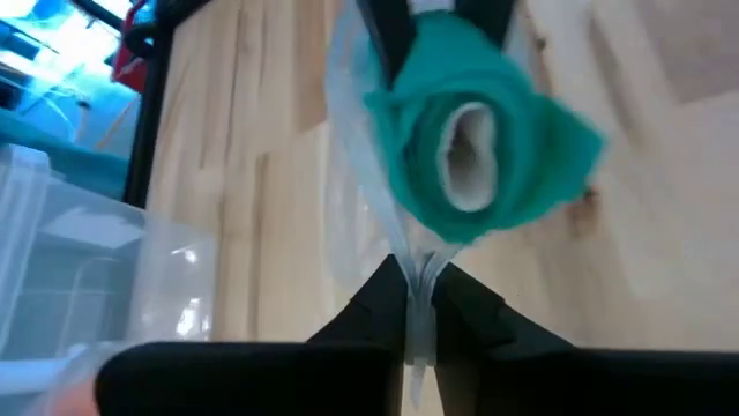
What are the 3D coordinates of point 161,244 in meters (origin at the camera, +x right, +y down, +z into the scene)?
(-0.175, 0.027, 0.307)

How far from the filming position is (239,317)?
31.3 cm

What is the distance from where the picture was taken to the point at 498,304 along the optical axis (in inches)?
2.90

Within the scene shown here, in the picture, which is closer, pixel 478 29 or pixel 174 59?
pixel 478 29

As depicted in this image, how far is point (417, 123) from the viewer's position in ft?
0.31

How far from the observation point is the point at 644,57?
0.661 ft

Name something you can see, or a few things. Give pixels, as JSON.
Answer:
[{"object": "thin clear plastic wrapper", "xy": [381, 198]}, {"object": "pale hollow core", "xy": [469, 156]}]

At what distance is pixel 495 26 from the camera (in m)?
0.10

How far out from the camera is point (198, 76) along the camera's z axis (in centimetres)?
47.7

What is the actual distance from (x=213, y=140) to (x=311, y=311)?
0.24 meters

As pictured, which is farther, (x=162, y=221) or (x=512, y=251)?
(x=162, y=221)

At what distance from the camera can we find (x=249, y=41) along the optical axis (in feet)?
1.42

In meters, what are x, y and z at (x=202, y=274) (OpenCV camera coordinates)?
(-0.152, 0.056, 0.332)

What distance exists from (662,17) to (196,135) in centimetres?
43.2

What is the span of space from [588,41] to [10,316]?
1.188ft

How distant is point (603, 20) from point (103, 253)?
0.36m

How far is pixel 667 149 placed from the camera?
184 mm

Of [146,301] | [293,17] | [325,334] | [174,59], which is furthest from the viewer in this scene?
[174,59]
